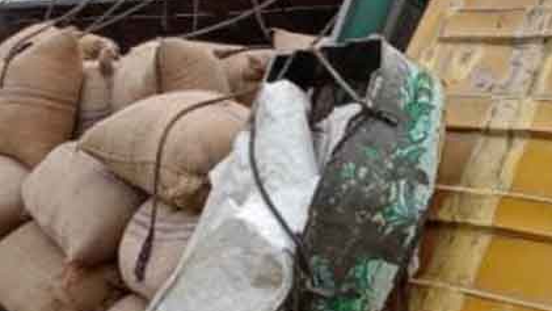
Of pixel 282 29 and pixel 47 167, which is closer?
pixel 47 167

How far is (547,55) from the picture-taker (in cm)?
237

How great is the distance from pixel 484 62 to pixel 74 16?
10.4 ft

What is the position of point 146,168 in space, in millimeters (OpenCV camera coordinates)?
(-323, 34, 2985)

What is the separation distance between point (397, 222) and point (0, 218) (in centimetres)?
192

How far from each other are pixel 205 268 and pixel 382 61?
53cm

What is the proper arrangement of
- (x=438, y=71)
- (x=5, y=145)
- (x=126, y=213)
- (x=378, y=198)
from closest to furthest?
(x=378, y=198) < (x=438, y=71) < (x=126, y=213) < (x=5, y=145)

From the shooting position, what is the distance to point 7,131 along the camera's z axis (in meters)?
3.98

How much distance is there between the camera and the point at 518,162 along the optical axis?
228 centimetres

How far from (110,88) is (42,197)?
0.70 meters

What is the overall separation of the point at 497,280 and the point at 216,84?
68.0 inches

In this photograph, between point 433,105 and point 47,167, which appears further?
point 47,167

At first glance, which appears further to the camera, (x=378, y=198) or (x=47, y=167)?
(x=47, y=167)

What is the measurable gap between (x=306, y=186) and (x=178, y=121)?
815mm

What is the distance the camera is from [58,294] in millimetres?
3265

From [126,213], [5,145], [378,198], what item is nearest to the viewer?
[378,198]

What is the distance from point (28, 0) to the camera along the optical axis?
5.69 meters

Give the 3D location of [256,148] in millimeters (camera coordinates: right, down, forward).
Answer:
(-37, -12, 2254)

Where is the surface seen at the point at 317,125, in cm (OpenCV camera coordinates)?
(8, -6, 236)

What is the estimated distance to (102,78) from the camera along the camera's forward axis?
410cm

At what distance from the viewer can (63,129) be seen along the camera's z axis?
4.03 metres

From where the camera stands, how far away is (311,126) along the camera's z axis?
2368 millimetres

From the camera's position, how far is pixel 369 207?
7.08 feet
